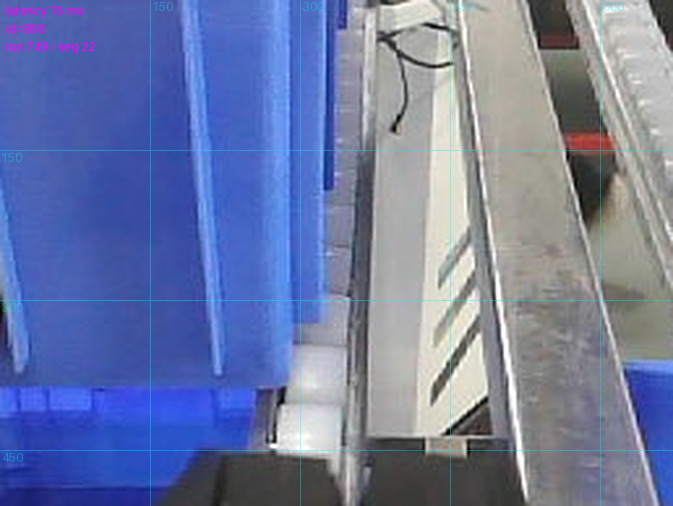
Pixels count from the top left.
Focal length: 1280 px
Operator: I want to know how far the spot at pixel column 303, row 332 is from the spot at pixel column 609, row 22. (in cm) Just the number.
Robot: 39.8
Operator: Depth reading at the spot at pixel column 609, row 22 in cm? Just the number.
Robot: 77.9
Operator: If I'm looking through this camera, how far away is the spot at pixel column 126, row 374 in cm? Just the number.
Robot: 43.1
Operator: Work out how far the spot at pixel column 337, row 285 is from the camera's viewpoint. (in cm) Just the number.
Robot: 50.8
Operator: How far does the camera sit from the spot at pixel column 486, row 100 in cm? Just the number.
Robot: 60.6
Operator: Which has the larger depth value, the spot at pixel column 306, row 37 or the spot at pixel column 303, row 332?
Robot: spot at pixel column 303, row 332
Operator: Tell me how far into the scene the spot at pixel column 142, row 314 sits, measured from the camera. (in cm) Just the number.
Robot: 41.8
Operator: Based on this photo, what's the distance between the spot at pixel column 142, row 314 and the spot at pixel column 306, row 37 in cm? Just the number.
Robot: 10.5
